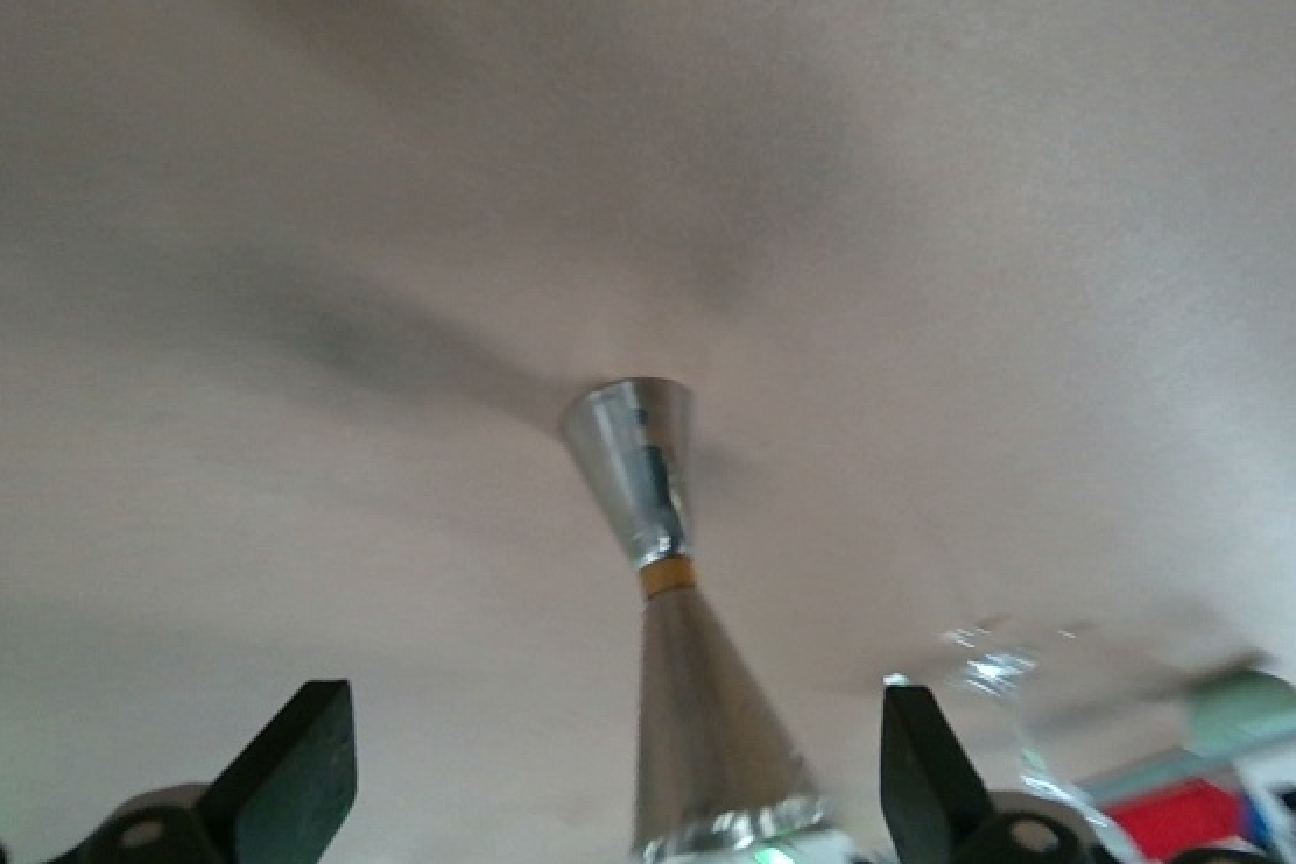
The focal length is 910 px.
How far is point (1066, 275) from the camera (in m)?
0.26
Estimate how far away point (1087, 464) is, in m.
0.38
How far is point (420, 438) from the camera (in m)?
0.25
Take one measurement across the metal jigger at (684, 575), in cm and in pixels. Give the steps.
Real size ≈ 12.0 cm
Opposite edges: (647, 378), (735, 847)
Size in the image = √((735 - 647)² + (847 - 378)²) = 477 px
